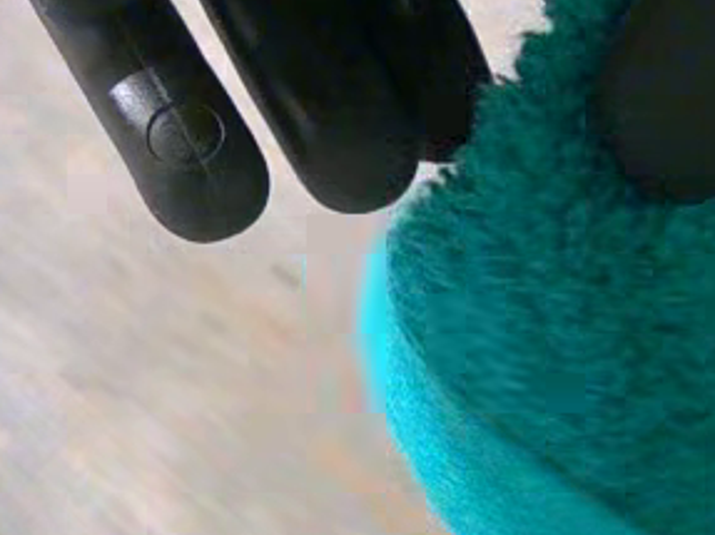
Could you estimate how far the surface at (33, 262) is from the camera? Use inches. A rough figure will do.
The surface at (33, 262) sits about 31 inches away.
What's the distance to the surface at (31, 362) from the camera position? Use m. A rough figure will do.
0.77 meters, roughly.
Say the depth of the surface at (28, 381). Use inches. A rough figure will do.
30 inches or so.
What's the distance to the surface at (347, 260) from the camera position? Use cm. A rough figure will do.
65 centimeters, roughly.
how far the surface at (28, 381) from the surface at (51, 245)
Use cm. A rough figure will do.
10 centimeters
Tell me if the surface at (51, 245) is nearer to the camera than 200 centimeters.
Yes
